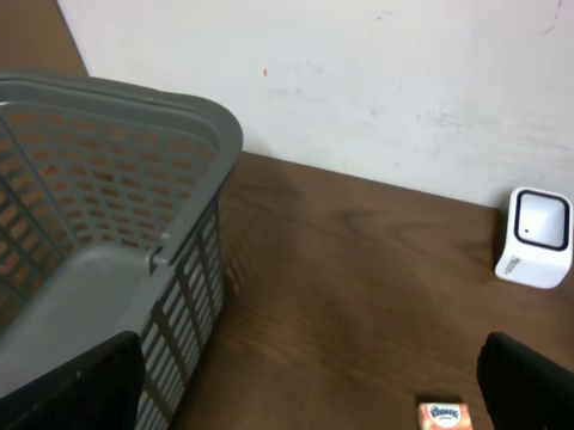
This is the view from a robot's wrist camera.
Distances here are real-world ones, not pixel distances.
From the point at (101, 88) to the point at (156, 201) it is 14.5 centimetres.
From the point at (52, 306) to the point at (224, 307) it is 22.4 centimetres.
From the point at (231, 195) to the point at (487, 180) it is 41.7 centimetres.
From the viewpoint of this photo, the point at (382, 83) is 54.2 centimetres away.
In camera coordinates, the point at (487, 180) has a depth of 60.1 centimetres.
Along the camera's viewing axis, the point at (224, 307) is 52.6 centimetres out.
